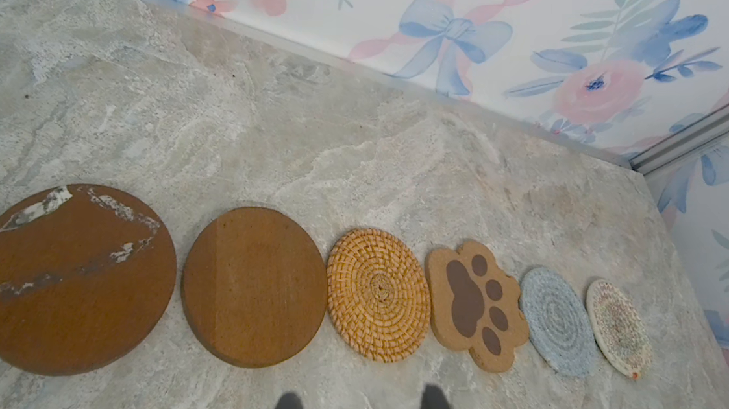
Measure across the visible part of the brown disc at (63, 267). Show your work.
Actual span ≈ 10.8 cm
Edges: (22, 200), (119, 358)
Span in pixels = √((119 - 22)² + (358 - 200)²) = 185 px
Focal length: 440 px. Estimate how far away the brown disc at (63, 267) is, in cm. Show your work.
Distance from the camera = focal length · actual span / span in pixels = 440 · 10.8 / 185 = 25.7 cm
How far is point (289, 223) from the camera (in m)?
0.354
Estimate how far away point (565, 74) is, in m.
0.600
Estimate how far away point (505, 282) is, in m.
0.455
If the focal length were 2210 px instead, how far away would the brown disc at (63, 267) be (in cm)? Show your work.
Distance from the camera = focal length · actual span / span in pixels = 2210 · 10.8 / 185 = 129.0 cm
